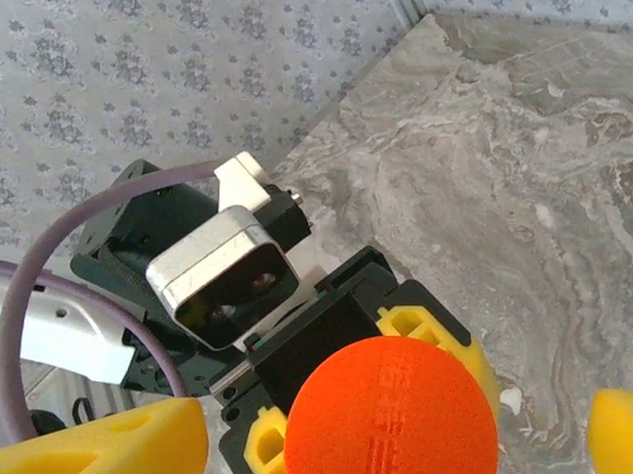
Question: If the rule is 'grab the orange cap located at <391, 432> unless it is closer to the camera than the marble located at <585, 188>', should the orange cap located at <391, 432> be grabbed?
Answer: no

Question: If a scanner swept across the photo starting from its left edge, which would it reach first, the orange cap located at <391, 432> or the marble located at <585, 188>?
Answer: the orange cap

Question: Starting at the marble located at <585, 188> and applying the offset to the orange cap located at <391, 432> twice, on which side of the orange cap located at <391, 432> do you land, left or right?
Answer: left

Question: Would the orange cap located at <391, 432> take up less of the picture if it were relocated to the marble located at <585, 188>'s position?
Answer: yes

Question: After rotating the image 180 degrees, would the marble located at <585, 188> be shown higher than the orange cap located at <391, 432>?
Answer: no

